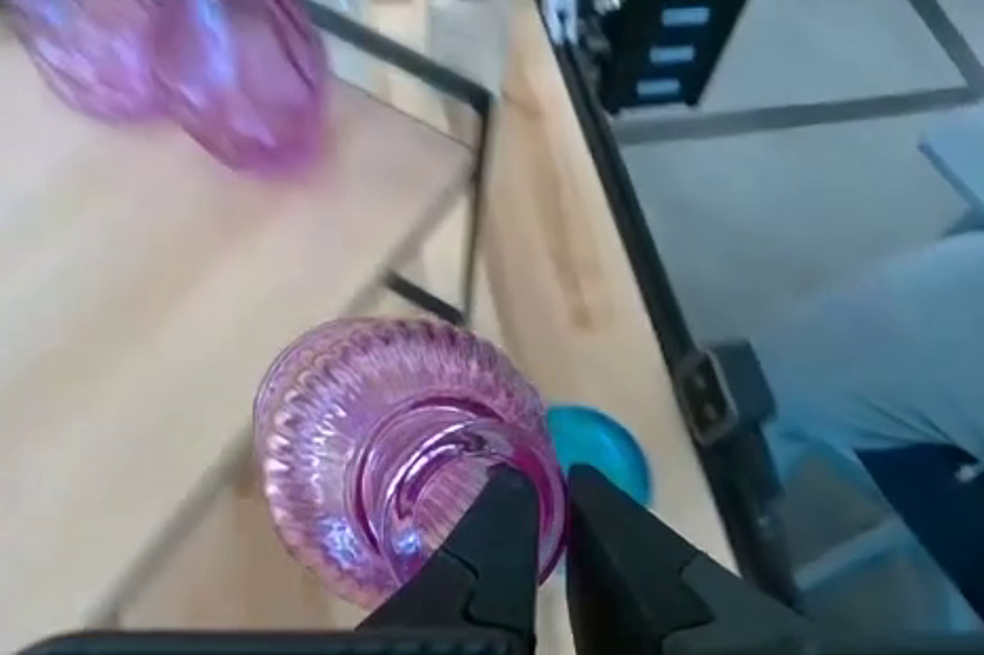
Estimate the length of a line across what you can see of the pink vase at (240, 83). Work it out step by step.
Physical span ~ 5.8 cm
Edges: (163, 83), (327, 83)
Span in the image = 327 - 163 = 164 px
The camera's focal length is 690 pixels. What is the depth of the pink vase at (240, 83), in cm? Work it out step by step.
Distance = focal length * physical span / span in the image = 690 * 5.8 / 164 = 24.4 cm
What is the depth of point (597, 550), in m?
0.076
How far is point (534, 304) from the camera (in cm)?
42.8
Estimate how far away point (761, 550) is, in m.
0.369
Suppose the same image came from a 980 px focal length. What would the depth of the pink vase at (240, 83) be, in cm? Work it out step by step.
Distance = focal length * physical span / span in the image = 980 * 5.8 / 164 = 34.7 cm
